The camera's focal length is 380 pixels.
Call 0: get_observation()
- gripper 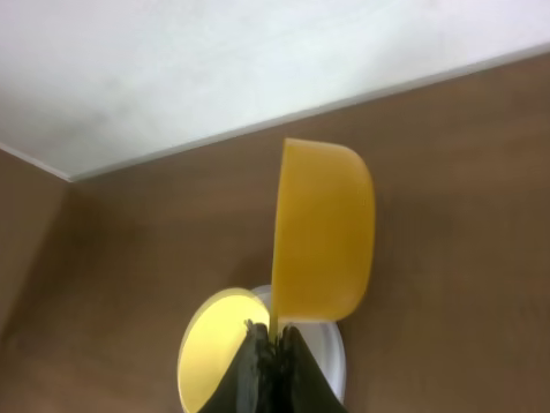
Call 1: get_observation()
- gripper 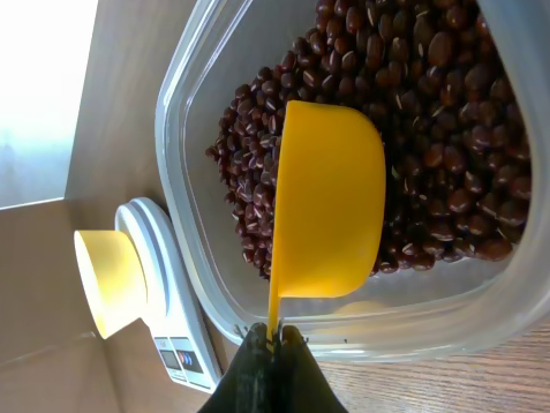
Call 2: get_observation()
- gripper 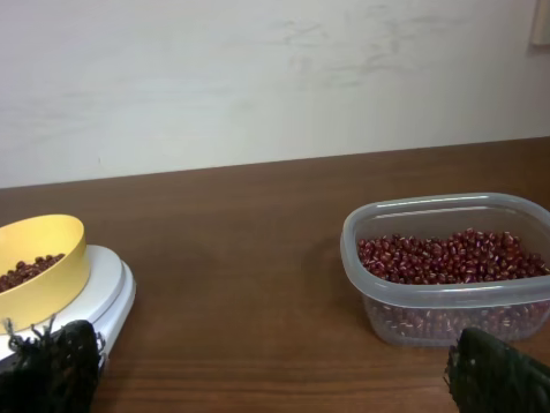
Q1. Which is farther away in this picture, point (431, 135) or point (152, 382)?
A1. point (431, 135)

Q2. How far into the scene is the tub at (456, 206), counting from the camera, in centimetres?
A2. 32.1 centimeters

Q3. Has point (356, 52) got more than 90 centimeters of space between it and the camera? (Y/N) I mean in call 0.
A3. N

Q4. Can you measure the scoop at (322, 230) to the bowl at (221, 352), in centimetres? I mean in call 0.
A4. 33.1 centimeters

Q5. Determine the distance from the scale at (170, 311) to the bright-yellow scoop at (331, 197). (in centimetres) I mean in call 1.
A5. 33.6 centimeters

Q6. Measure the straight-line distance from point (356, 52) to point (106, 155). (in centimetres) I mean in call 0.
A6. 62.4 centimeters

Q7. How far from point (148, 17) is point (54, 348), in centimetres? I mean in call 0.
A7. 59.9 centimeters

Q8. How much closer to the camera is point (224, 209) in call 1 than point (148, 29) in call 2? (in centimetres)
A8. 35.3 centimeters

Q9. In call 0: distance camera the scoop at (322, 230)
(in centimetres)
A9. 9.4 centimeters

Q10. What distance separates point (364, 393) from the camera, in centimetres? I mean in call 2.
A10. 25.8 centimeters

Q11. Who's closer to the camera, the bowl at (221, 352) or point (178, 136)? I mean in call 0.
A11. the bowl at (221, 352)

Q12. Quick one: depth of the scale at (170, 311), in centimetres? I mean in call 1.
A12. 39.1 centimeters

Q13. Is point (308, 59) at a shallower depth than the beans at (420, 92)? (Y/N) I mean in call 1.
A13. N

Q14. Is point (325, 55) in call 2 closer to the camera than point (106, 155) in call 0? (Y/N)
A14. Y

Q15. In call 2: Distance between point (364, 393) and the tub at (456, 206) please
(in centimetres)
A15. 17.3 centimeters

